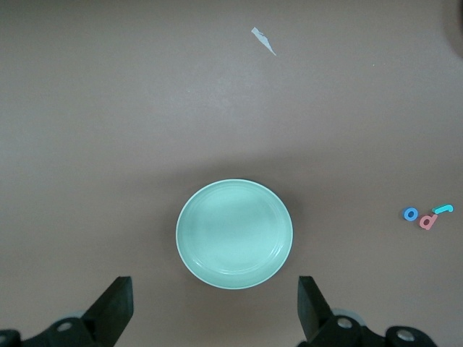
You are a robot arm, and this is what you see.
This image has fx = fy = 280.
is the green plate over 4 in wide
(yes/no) Yes.
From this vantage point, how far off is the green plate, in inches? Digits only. 19.5
